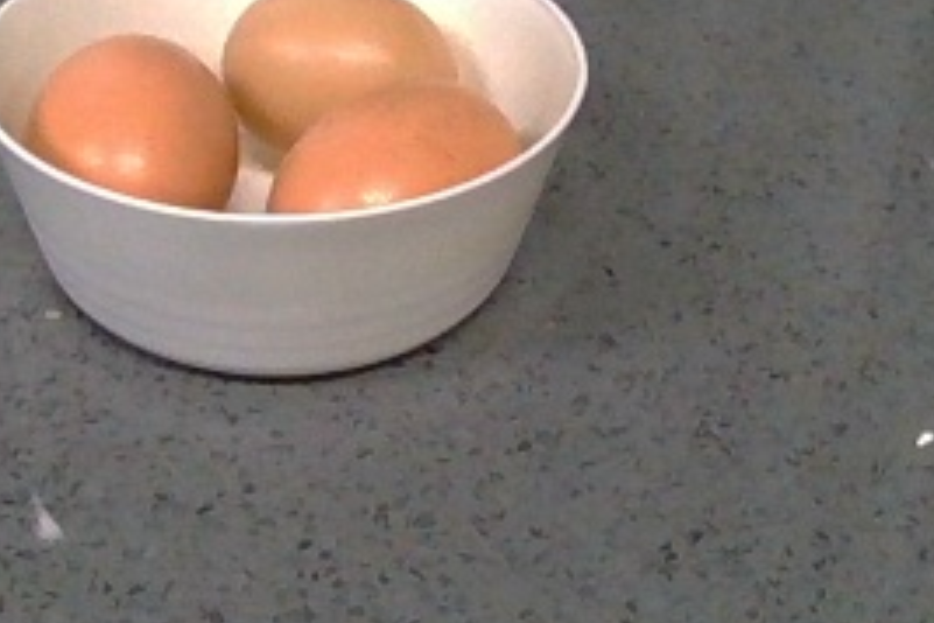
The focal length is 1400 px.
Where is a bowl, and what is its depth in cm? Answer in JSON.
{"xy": [246, 292], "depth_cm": 23.6}
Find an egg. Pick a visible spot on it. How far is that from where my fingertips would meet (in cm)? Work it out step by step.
Where the fingertips would meet: pixel (447, 431), depth ~ 10.0 cm
Egg: pixel (131, 117), depth ~ 26.3 cm
Ahead = object depth - fingertip depth = 26.3 - 10.0 = 16.3 cm
Right of the fingertips ~ -4.7 cm
Down from the fingertips ~ -2.3 cm
Total distance = sqrt(ahead**2 + right**2 + down**2) = sqrt(16.3**2 + (-4.7)**2 + (-2.3)**2) = 17.1 cm
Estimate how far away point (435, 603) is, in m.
0.22
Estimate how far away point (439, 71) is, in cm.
29.2
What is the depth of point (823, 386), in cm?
26.1
